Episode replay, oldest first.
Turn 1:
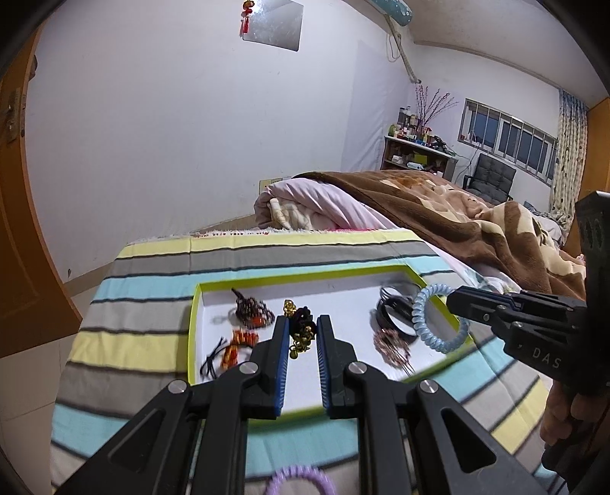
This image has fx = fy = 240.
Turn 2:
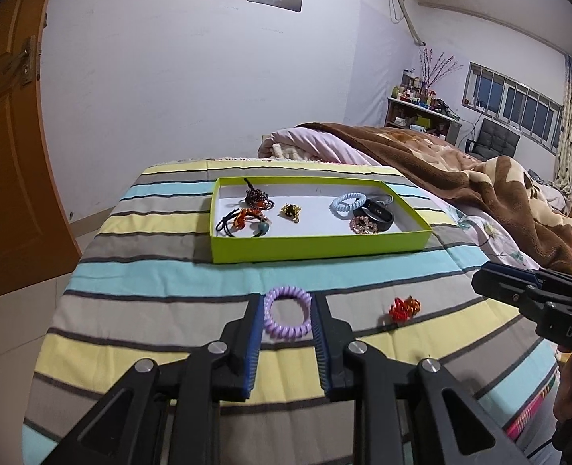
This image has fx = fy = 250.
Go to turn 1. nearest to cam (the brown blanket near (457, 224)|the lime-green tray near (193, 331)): lime-green tray
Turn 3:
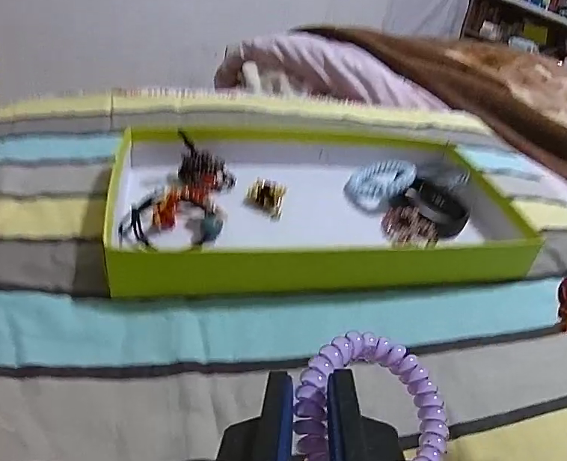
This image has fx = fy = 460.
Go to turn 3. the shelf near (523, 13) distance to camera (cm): 212.5
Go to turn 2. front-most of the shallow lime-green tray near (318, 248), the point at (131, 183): shallow lime-green tray near (318, 248)
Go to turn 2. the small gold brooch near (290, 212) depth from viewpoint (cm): 33.0
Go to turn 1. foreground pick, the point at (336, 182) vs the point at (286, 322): point at (286, 322)
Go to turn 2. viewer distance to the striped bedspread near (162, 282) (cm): 21.7
